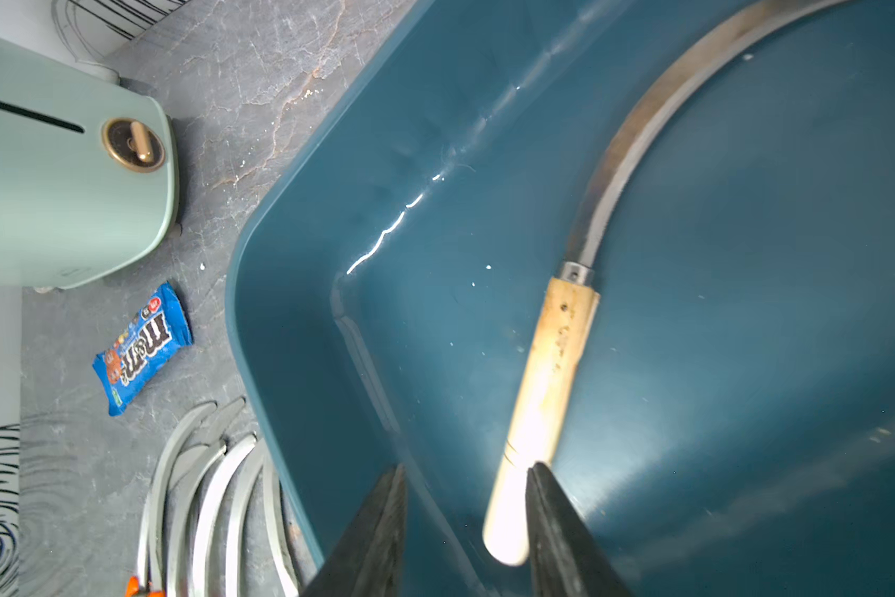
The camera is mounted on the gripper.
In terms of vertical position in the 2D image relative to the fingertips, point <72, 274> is further up.
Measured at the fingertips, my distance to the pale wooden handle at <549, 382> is 0.074 m.
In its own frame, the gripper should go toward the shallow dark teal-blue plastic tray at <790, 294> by 0.132 m to the right and 0.019 m up.
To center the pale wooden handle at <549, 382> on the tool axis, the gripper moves 0.037 m to the right and 0.021 m down.
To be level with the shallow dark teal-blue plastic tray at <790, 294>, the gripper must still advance 0.066 m.
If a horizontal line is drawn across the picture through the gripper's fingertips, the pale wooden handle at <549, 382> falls above it.
